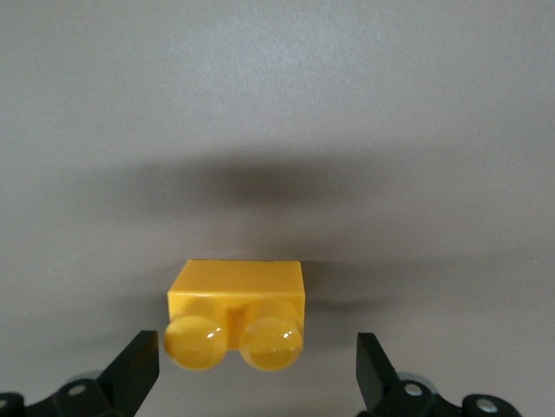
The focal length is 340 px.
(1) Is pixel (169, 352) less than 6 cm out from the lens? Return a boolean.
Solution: False
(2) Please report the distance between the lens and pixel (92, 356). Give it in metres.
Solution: 0.200 m.
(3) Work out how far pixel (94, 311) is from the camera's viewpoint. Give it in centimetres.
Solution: 19.2 cm.
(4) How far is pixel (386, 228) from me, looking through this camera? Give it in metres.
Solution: 0.183 m.
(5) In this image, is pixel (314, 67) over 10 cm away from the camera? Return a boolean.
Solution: True
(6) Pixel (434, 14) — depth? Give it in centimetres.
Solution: 15.6 cm.
